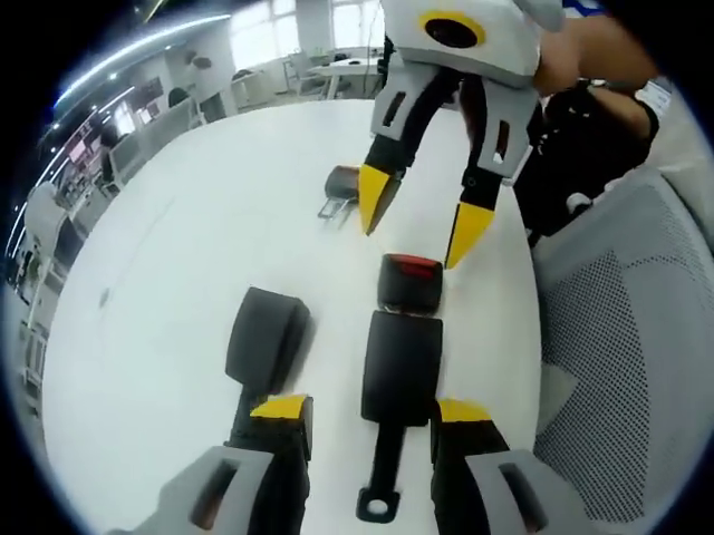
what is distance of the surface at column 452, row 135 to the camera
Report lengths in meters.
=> 0.375 meters.
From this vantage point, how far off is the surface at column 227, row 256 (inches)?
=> 9.0 inches.
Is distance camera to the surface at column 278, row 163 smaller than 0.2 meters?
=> No.
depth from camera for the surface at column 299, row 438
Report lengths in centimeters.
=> 7.1 centimeters.
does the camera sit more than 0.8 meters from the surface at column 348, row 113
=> No.
